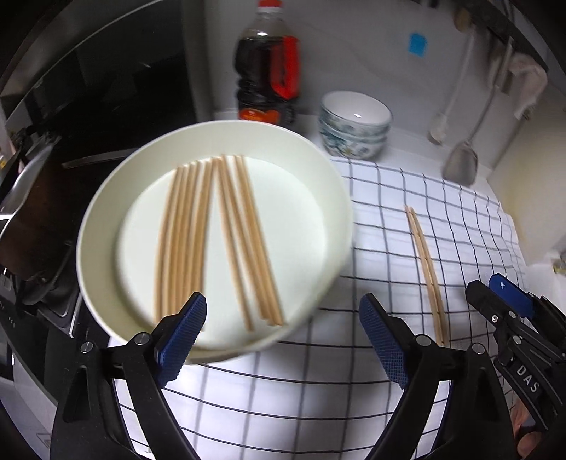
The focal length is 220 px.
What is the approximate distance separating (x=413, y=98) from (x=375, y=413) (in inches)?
19.61

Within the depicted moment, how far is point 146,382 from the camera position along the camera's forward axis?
46 mm

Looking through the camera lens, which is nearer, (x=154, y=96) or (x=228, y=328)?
(x=228, y=328)

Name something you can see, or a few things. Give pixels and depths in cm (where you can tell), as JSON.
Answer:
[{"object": "dark sauce bottle", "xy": [269, 71], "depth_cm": 23.6}, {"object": "metal pot", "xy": [32, 198]}, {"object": "checked cloth", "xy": [389, 226], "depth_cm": 27.6}, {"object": "white plate", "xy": [304, 212], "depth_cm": 25.2}, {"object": "spatula", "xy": [460, 166], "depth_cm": 30.3}]

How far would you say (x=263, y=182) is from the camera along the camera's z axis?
27.4 cm

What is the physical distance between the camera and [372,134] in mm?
276

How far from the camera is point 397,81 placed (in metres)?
0.282

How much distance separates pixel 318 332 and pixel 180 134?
302mm

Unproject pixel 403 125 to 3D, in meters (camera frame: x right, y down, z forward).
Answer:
(0.252, -0.231, 0.359)

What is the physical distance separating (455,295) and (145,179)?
463 mm

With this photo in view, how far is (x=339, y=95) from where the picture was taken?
0.304 m

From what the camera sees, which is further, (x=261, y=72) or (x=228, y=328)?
(x=261, y=72)

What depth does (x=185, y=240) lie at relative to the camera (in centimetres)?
21.9

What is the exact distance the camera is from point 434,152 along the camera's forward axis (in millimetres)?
378

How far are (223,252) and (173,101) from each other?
0.277 m

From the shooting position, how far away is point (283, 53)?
0.207 m

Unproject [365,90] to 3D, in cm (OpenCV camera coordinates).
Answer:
(15.3, -27.1, 31.4)

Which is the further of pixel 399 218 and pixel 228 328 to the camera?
pixel 399 218
